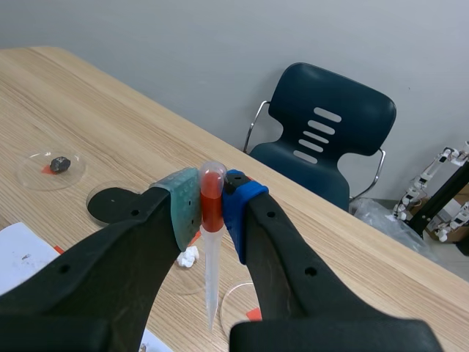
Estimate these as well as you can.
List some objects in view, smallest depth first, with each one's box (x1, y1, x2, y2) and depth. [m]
- white paper sheet: [0, 223, 171, 352], 0.330 m
- clear petri dish: [220, 282, 261, 339], 0.360 m
- clear petri dish: [161, 236, 205, 296], 0.362 m
- white crumpled paper ball: [177, 246, 199, 268], 0.373 m
- clear petri dish: [86, 180, 142, 227], 0.421 m
- clear petri dish: [17, 151, 86, 191], 0.425 m
- black rock: [50, 156, 71, 173], 0.429 m
- dark blue chair: [244, 63, 396, 210], 1.096 m
- clear plastic bag: [352, 199, 441, 265], 1.620 m
- cardboard box: [410, 194, 469, 243], 1.664 m

